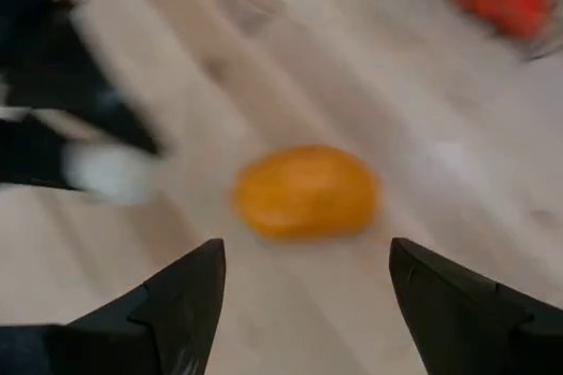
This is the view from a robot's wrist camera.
Query: The orange at (306, 193) — how wide is it in reality?
Result: roughly 2.1 inches
Query: how big is the orange at (306, 193) lengthwise
Result: Looks like 3.3 inches.
